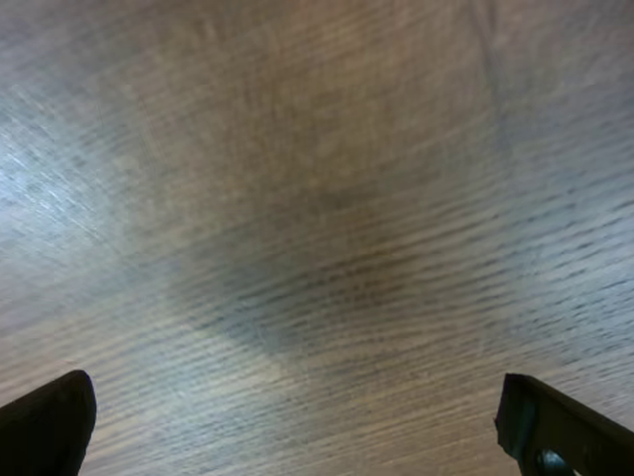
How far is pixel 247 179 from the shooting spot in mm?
106

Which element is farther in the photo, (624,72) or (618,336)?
(618,336)

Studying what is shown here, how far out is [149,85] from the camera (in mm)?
97

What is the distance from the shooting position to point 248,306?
0.120m

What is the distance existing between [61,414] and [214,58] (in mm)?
80

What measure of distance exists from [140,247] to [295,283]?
4.2 cm

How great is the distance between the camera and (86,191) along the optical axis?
0.105m

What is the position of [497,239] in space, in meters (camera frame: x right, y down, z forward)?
(0.048, 0.001, 0.116)

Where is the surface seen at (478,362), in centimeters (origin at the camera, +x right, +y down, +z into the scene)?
(4.9, 3.8, 13.1)

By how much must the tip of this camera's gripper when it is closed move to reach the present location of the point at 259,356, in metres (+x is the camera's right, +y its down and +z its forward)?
(-0.014, 0.000, 0.032)

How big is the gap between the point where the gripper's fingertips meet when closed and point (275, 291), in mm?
32

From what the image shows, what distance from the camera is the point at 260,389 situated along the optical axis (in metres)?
0.131

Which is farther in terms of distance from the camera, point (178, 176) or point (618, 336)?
point (618, 336)

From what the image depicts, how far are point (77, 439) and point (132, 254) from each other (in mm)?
45

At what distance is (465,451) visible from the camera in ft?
0.476

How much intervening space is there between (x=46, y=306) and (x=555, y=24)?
0.146m

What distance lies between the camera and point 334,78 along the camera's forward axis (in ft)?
0.322

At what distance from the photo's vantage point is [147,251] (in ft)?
0.368

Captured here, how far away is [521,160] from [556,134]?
0.010 m

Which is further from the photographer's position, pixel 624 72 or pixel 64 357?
pixel 64 357

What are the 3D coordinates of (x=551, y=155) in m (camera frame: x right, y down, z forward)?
(0.058, -0.020, 0.107)

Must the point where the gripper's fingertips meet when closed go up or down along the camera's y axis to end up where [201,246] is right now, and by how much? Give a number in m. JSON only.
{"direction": "up", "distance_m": 0.032}

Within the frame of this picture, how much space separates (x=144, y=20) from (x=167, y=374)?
9.6cm

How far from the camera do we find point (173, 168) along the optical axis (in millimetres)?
104

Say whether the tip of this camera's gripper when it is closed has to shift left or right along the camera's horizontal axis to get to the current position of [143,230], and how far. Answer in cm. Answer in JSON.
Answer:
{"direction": "left", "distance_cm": 4.2}
